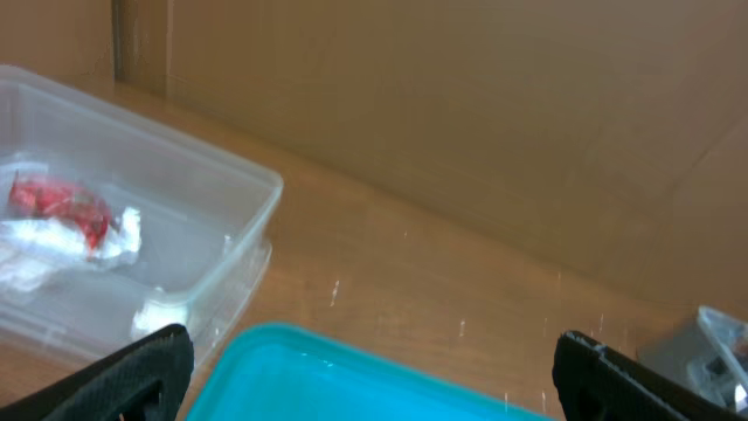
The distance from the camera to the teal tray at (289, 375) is 0.338 m.
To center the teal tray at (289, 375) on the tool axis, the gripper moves 0.077 m to the left and 0.209 m down.
